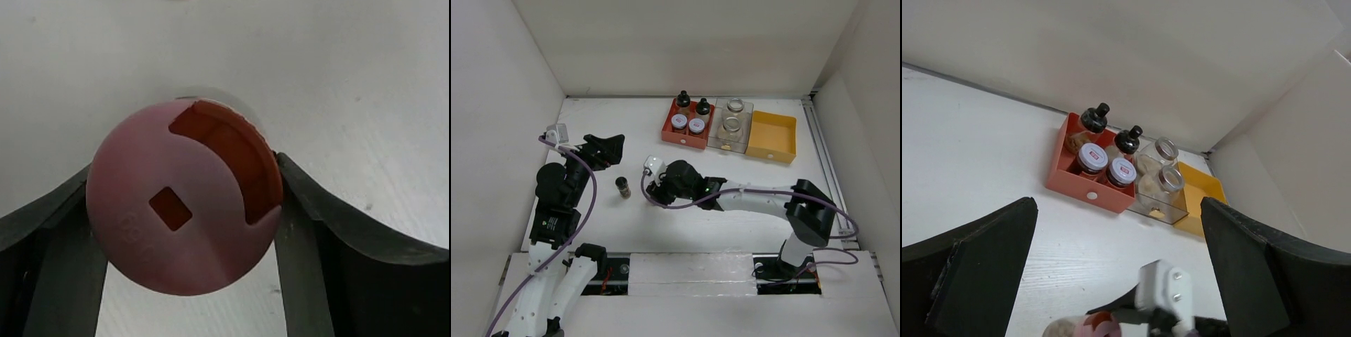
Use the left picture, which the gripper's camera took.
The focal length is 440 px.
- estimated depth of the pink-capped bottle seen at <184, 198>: 4.1 inches
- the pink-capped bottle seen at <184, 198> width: 1.8 inches
